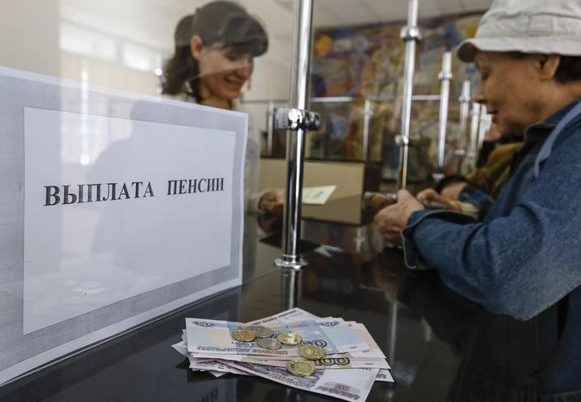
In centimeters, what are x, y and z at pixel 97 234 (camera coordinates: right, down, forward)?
(-17, 3, 39)

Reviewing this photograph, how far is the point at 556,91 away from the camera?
0.83m

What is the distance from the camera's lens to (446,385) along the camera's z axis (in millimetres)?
394

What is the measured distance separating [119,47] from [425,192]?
99cm

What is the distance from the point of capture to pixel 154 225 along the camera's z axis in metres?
0.45

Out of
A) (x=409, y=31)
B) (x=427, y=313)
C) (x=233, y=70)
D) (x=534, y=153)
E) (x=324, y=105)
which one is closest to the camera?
(x=427, y=313)

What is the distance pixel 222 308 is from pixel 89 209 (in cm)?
20

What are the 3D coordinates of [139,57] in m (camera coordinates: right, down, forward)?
(-0.38, -0.36, 1.12)

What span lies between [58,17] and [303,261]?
51cm

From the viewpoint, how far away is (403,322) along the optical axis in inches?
21.0

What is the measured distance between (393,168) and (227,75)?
484 cm

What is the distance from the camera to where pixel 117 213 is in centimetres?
41

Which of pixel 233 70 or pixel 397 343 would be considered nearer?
pixel 397 343

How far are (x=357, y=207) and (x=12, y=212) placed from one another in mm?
1381

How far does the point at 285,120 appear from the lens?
696mm

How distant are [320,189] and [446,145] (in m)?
5.44

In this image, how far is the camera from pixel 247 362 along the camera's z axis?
0.39m

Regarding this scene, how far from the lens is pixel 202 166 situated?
505 mm

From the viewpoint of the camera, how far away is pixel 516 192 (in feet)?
2.79

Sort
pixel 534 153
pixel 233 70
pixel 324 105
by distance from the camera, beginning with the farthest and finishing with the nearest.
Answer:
1. pixel 324 105
2. pixel 233 70
3. pixel 534 153

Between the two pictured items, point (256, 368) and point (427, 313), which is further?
point (427, 313)

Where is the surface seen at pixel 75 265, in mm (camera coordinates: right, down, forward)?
(-181, 54, 377)

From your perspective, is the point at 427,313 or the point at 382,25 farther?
the point at 382,25
